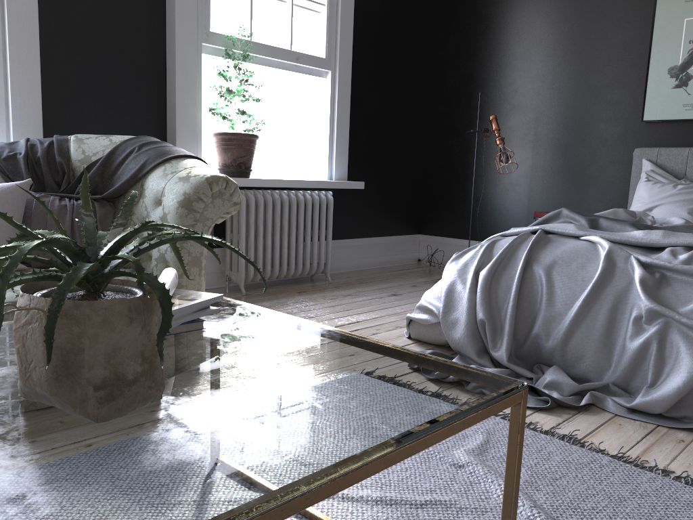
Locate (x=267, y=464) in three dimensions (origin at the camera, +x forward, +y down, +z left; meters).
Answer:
(0.81, 0.26, 0.11)

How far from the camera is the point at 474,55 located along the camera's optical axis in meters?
6.28

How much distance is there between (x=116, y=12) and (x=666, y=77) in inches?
171

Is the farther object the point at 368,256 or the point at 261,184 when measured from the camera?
the point at 368,256

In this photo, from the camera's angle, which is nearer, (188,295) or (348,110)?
(188,295)

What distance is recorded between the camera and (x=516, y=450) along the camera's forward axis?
3.95ft

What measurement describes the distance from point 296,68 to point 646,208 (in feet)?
10.1

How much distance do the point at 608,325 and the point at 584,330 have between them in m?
0.11

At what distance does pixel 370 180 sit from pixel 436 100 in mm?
1278

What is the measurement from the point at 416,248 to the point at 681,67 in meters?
3.12

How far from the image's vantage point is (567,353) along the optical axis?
2.84 m

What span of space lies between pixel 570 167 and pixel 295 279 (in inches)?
110

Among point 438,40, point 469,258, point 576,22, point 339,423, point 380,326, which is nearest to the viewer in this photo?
point 339,423

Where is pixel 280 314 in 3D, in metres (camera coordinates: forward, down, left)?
(1.68, 0.12, 0.19)

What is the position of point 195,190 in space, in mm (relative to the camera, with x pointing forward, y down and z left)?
(2870, -389, 720)

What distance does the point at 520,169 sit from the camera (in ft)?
19.8

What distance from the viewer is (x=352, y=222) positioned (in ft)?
20.1

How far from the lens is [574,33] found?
218 inches

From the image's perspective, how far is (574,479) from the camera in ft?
6.44

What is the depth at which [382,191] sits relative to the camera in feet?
21.0

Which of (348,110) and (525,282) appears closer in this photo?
(525,282)

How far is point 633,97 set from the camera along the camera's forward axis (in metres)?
5.24

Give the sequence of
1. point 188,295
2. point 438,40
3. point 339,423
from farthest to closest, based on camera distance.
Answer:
point 438,40, point 188,295, point 339,423
